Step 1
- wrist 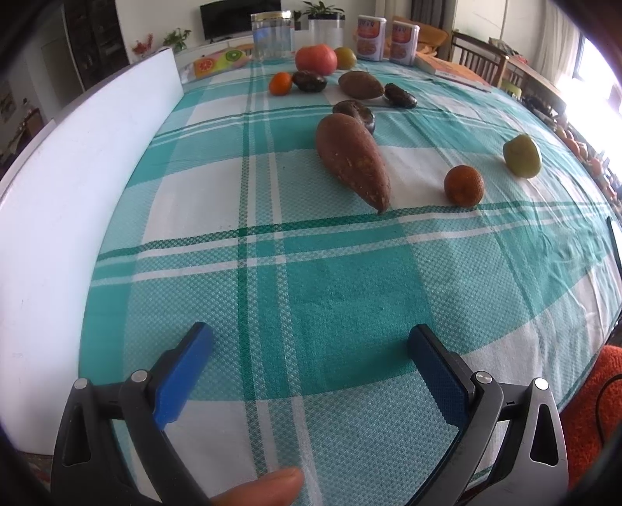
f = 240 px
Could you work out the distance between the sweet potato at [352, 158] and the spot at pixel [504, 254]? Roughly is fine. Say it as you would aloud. thirteen centimetres
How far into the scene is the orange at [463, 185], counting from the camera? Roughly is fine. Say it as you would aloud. fourteen centimetres
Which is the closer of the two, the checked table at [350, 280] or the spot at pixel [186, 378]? the spot at pixel [186, 378]
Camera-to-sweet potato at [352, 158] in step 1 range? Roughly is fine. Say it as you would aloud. fourteen centimetres
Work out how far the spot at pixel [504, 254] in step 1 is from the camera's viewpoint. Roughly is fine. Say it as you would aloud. thirteen centimetres
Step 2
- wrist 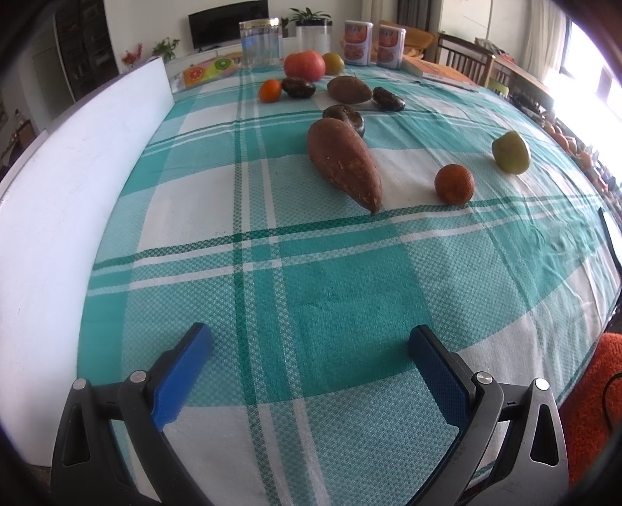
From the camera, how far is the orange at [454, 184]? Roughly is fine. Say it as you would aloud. fourteen centimetres
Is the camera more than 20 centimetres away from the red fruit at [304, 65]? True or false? true
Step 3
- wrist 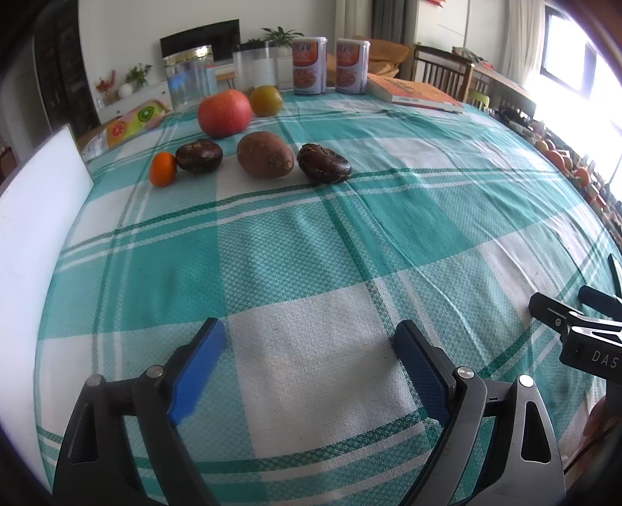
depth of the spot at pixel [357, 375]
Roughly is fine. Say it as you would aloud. ten centimetres
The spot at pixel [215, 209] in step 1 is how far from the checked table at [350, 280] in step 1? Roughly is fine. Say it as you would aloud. ten centimetres
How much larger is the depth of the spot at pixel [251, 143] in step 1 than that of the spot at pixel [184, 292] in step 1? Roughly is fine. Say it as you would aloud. seven centimetres
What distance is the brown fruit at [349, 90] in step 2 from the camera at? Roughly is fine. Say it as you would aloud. twenty-four centimetres
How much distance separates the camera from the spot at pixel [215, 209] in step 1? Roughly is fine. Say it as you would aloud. fifteen centimetres
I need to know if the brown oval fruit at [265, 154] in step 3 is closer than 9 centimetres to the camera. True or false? false
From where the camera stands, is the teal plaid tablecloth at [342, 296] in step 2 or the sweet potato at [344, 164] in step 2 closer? the teal plaid tablecloth
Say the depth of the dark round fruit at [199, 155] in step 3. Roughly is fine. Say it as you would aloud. nineteen centimetres
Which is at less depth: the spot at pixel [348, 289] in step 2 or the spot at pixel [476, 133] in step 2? the spot at pixel [348, 289] in step 2
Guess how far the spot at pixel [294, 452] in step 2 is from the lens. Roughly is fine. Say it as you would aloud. eight centimetres
